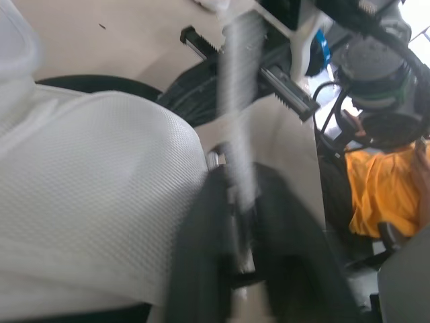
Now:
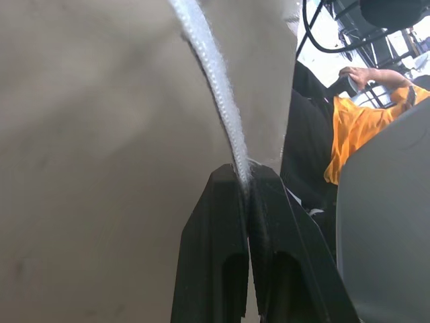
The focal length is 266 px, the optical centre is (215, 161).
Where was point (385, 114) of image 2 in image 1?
[396, 159]
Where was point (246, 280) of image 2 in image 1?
on the gripper
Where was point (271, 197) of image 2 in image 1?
on the gripper
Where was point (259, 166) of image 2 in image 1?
on the gripper
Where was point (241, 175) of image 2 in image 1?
on the gripper
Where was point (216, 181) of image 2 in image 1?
on the gripper
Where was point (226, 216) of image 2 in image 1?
on the gripper
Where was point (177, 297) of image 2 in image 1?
on the gripper
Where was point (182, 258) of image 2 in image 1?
on the gripper
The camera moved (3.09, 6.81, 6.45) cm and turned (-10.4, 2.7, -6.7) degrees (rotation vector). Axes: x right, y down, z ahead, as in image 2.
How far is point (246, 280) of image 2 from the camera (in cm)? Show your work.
In image 1: it moves with the camera, so can't triangulate
Depth by eye ≈ 6.3 cm
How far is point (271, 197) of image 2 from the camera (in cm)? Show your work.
In image 1: it moves with the camera, so can't triangulate
Depth by eye ≈ 7.1 cm
